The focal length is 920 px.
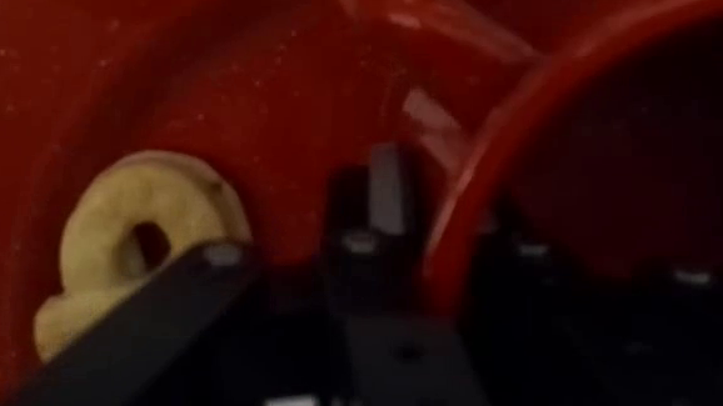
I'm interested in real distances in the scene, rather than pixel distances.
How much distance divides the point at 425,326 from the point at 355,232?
0.03 meters

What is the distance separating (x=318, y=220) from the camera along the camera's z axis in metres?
0.21

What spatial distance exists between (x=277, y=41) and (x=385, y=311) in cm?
10.0

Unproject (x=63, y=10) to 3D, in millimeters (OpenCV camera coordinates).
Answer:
(-64, -41, 189)

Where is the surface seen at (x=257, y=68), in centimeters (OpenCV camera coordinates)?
(-2.3, -3.0, 20.0)

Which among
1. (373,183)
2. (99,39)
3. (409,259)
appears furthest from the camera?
(99,39)

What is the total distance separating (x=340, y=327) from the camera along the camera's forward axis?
0.11 m

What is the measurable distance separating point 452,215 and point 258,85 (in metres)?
0.08

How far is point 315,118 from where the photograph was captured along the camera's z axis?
20.2 cm

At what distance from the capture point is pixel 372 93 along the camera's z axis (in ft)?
0.66

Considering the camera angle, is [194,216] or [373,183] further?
[194,216]

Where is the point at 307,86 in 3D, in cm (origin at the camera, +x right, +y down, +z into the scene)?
(-1.2, -2.6, 20.0)

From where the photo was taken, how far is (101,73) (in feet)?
0.64

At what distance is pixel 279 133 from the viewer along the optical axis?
20.3cm

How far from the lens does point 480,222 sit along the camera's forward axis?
143mm

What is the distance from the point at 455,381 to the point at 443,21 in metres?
0.07

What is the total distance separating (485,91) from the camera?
145 mm

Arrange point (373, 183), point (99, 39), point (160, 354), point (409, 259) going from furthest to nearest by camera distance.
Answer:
point (99, 39)
point (373, 183)
point (409, 259)
point (160, 354)

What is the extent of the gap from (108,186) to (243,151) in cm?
3.1

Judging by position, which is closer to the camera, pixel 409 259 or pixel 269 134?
pixel 409 259

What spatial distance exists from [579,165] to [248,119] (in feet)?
0.23

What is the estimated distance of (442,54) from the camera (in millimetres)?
146

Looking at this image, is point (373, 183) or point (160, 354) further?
point (373, 183)
